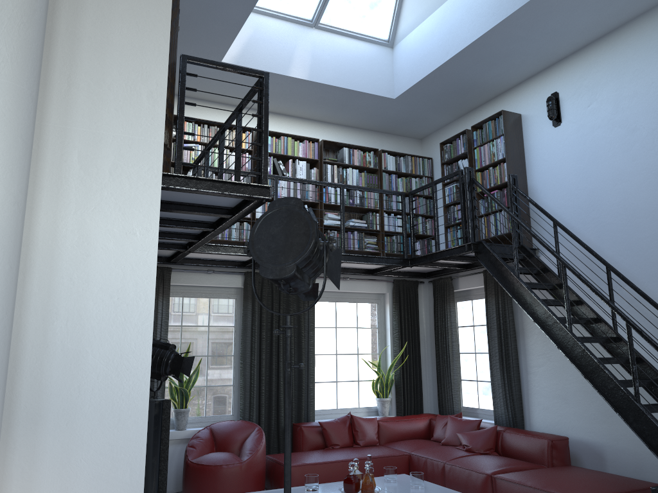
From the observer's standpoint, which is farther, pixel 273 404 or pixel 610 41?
pixel 273 404

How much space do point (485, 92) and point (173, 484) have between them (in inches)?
227

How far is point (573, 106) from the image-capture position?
237 inches

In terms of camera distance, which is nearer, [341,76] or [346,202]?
[341,76]

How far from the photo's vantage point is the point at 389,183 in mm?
7820

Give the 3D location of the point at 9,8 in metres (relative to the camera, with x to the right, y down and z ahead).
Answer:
(-0.92, -0.62, 1.64)

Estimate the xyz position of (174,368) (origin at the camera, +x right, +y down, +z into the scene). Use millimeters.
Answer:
(-1488, 1399, 5484)

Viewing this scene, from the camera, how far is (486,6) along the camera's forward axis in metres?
5.70

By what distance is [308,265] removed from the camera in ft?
7.95

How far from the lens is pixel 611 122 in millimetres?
5595

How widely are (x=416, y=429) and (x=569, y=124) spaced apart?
158 inches

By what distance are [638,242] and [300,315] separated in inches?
148

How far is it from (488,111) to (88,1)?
598 centimetres

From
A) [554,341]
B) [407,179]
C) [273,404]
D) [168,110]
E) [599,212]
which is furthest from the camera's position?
[407,179]

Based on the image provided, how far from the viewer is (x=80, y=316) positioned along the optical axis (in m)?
1.83

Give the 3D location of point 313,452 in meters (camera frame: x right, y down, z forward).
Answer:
(-0.17, 2.45, 6.09)

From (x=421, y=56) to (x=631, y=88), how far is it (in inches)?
90.4

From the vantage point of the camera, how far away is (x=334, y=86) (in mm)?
6821

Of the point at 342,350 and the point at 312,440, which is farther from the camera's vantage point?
the point at 342,350

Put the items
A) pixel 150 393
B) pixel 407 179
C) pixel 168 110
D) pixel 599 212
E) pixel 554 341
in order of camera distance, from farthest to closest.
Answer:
pixel 407 179, pixel 150 393, pixel 599 212, pixel 554 341, pixel 168 110

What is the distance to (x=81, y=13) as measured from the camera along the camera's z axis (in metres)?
2.04

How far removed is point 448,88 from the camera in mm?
6884

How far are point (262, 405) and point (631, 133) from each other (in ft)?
15.8
